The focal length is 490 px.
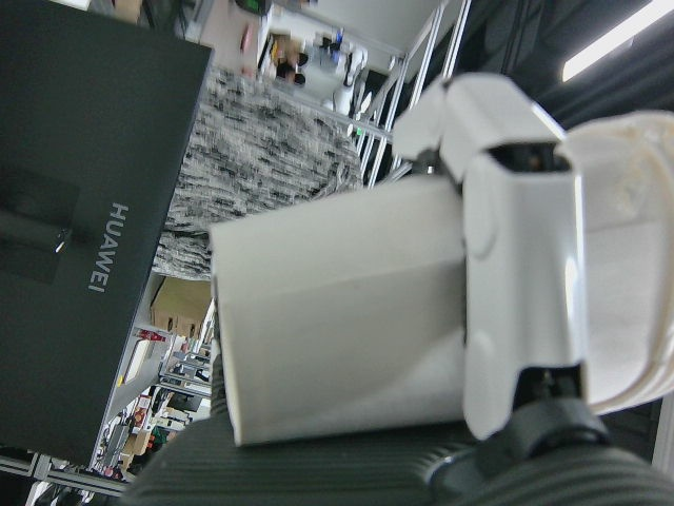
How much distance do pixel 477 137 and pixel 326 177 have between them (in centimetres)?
123.5

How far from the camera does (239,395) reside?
0.329 ft

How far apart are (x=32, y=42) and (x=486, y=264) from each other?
672 millimetres

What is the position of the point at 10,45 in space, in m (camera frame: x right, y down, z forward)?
(-0.388, -0.249, 0.572)

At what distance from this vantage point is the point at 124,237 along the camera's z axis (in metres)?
0.573

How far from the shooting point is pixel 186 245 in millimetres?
1236

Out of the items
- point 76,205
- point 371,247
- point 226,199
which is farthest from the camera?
point 226,199

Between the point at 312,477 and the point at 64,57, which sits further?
the point at 64,57

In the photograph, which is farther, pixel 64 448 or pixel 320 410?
pixel 64 448

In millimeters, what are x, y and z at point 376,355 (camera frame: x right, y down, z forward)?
(8, 20, 99)

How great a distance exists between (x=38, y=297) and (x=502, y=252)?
24.43 inches

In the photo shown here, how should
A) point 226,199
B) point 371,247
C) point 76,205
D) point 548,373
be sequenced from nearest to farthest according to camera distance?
1. point 548,373
2. point 371,247
3. point 76,205
4. point 226,199

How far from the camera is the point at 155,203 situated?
577mm

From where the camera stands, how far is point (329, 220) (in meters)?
0.107

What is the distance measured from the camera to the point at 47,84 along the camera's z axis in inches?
22.42

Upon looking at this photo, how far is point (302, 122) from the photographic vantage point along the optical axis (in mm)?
1308

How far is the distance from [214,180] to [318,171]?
0.280 meters

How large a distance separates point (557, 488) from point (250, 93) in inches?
51.96

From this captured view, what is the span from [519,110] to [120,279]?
0.563m

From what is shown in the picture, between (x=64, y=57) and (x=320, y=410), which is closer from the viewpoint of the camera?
(x=320, y=410)

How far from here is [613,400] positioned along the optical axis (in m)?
0.115

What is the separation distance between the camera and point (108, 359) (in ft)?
1.895

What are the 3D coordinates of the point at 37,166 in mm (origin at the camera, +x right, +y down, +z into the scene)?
(-351, -106, 567)
